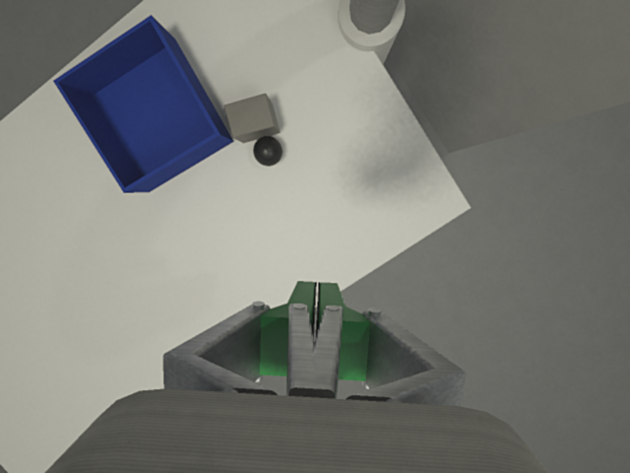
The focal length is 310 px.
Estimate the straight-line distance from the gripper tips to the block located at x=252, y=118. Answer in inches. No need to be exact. 13 in
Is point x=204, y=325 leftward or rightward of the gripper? left
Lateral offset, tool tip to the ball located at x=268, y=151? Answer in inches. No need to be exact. 3 in to the left
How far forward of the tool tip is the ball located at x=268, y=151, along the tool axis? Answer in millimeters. 298 mm
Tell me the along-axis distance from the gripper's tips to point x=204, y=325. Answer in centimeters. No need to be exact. 34 cm
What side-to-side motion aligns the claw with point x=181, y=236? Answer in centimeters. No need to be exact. 22 cm to the left
